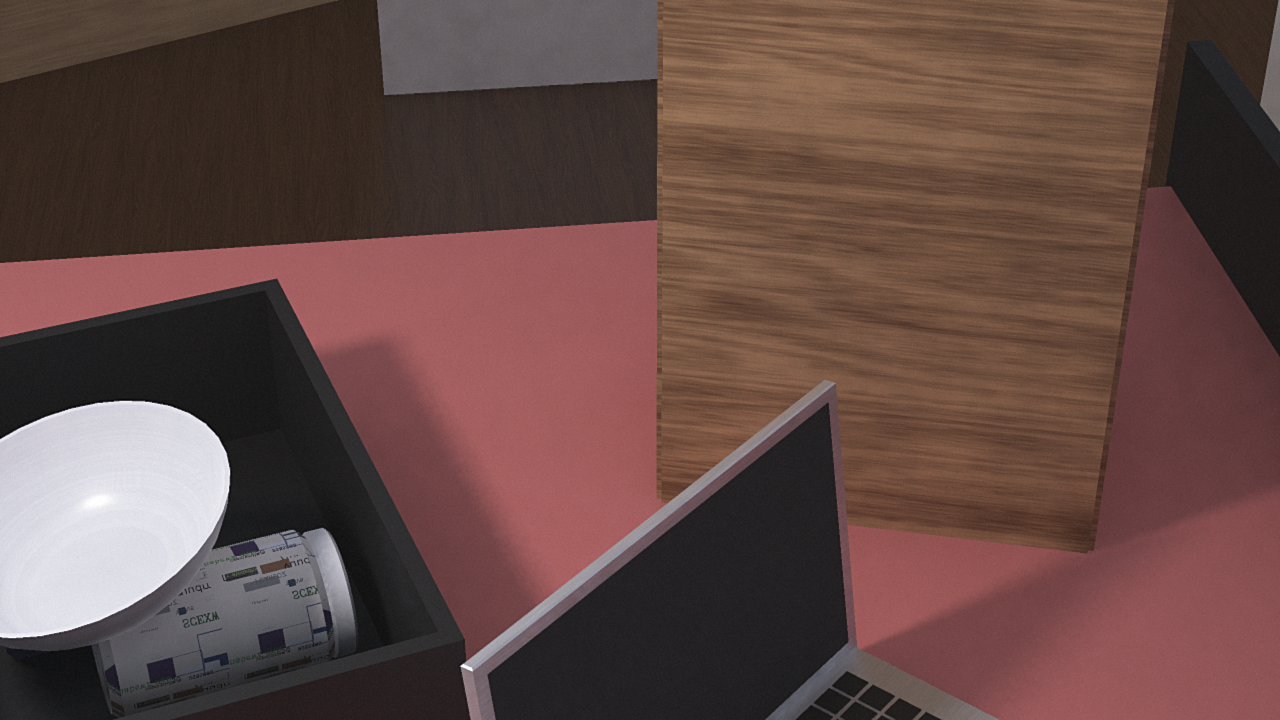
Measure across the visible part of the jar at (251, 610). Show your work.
Real size ≈ 15.3 cm
Opposite edges: (94, 653), (349, 584)
Size in the image = sqrt((349 - 94)^2 + (653 - 584)^2) = 264 px
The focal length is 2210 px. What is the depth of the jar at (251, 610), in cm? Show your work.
Distance = focal length * real size / size in the image = 2210 * 15.3 / 264 = 128.1 cm
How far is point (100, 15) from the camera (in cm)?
380.7
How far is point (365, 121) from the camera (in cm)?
365.6
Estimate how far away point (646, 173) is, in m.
3.511
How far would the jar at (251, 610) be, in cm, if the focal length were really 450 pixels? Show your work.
Distance = focal length * real size / size in the image = 450 * 15.3 / 264 = 26.1 cm
